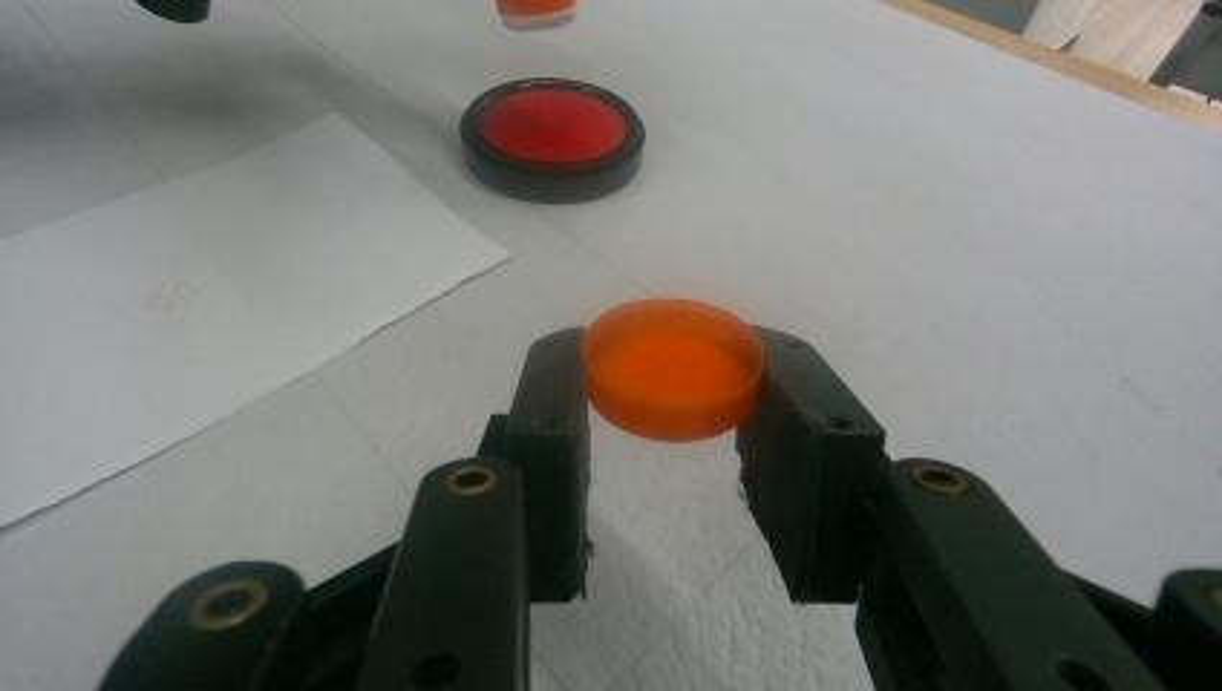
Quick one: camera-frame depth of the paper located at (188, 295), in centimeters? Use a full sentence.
The distance from the camera to the paper located at (188, 295) is 18.0 cm.

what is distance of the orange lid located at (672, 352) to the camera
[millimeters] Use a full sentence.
The orange lid located at (672, 352) lies at roughly 87 mm from the camera.

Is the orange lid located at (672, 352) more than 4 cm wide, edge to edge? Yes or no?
no

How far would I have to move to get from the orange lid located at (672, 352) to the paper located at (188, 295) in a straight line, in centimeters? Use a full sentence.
As the crow flies, the orange lid located at (672, 352) to the paper located at (188, 295) is 16.0 cm.

